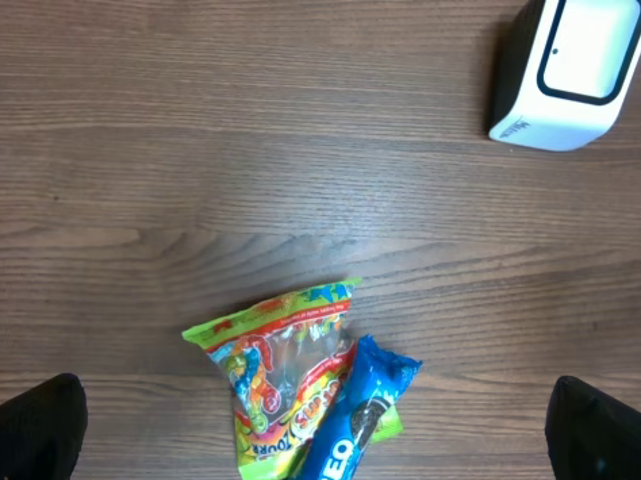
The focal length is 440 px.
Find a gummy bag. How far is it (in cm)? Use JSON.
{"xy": [279, 345], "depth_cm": 32.9}
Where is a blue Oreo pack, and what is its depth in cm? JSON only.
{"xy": [384, 371], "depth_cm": 34.2}
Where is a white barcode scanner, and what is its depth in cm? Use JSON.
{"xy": [571, 53], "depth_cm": 34.1}
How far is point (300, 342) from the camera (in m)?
0.34
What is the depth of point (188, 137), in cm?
38.2
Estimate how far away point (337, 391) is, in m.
0.35
